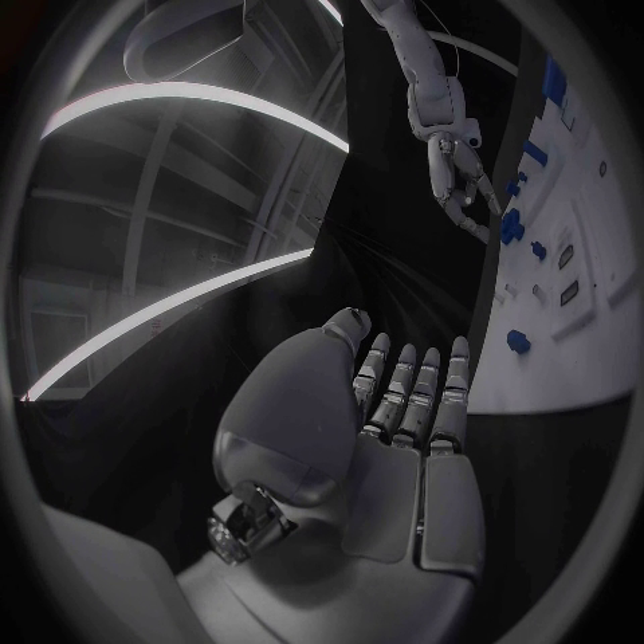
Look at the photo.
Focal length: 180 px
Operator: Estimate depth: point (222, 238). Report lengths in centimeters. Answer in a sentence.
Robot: From the lens, point (222, 238) is about 214.6 cm away.
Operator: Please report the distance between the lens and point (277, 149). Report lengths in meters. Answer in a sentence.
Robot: From where the picture was taken, point (277, 149) is about 2.140 m away.
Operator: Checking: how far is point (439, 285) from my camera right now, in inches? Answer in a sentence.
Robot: Relative to the camera, point (439, 285) sits at a depth of 40.9 in.
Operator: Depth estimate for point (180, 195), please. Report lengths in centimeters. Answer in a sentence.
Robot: In this image, the depth of point (180, 195) is roughly 139.4 cm.
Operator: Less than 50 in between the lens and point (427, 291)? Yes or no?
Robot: yes
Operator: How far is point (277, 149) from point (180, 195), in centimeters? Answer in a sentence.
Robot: Taking depth into account, point (277, 149) and point (180, 195) are 144.8 cm apart.
